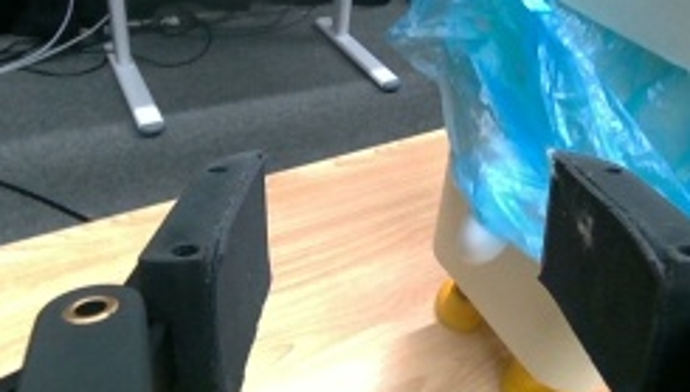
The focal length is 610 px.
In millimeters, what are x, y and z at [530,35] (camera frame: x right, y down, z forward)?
(65, -56, 210)

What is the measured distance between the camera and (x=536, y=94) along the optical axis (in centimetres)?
21.4

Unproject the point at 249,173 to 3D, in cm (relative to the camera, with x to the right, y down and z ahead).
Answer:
(-1.5, -0.4, 9.5)

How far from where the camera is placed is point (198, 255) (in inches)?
2.87

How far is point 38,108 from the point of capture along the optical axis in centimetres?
164.8

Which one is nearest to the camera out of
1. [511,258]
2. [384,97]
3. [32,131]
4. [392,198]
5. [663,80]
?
[663,80]

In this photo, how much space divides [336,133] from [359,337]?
1300 millimetres

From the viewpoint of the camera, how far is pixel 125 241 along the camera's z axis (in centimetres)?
48.0

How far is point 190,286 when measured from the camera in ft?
0.238

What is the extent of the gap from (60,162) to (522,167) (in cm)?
148.1

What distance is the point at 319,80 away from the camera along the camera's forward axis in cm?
192.5

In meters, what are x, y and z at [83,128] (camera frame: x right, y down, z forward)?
(-0.690, -0.179, 1.605)

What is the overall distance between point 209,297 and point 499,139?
179 mm

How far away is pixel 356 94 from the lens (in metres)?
1.889

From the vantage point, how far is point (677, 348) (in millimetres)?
73

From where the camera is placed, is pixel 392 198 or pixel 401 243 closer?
pixel 401 243

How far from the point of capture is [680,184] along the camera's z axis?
20.0 cm

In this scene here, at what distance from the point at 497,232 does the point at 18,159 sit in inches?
60.13

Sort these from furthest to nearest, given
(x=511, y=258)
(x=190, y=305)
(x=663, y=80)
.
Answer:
(x=511, y=258)
(x=663, y=80)
(x=190, y=305)

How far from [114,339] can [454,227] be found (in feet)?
1.035

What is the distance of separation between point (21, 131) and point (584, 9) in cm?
163.5

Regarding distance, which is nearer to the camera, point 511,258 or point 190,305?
point 190,305

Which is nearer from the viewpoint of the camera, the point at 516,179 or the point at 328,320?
the point at 516,179
